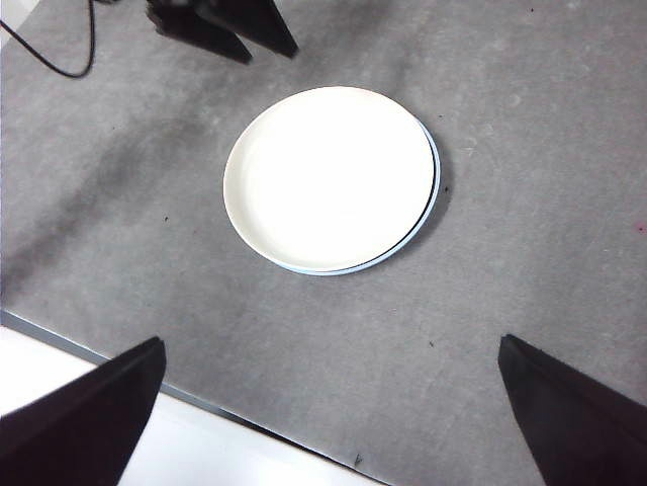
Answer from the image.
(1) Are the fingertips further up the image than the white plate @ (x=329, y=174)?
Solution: no
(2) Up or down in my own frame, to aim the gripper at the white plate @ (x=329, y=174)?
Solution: down
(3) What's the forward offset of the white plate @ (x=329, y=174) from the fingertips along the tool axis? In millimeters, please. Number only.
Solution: 353
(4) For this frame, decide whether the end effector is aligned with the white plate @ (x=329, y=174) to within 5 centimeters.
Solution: yes
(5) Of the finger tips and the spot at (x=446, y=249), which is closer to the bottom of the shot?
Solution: the finger tips
